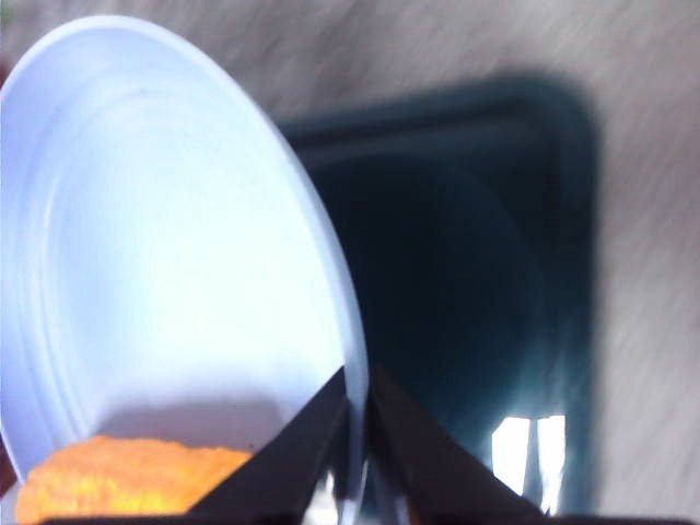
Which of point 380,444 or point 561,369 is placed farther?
point 561,369

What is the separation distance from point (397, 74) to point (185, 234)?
4.06 inches

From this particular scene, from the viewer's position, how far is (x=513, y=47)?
17.4 centimetres

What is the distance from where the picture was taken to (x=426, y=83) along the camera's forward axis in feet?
0.625

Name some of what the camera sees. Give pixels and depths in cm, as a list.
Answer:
- orange-yellow corn (132,475): 15.2 cm
- black rectangular tray (461,286): 18.2 cm
- light-blue plate (165,241): 17.2 cm

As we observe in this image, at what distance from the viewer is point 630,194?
0.156 meters

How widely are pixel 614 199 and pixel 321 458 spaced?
12.9 cm

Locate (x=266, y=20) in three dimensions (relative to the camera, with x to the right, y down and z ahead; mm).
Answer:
(-43, -112, 231)

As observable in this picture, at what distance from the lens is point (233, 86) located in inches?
4.81

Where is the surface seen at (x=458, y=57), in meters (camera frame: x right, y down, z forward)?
(0.037, -0.076, 0.184)

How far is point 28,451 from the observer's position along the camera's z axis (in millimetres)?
207

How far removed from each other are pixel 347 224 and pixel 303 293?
0.239 ft

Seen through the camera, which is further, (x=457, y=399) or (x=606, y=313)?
(x=457, y=399)

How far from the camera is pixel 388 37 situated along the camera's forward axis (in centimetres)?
19.9

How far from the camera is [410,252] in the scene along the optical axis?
0.632 ft

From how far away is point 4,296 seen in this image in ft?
0.690
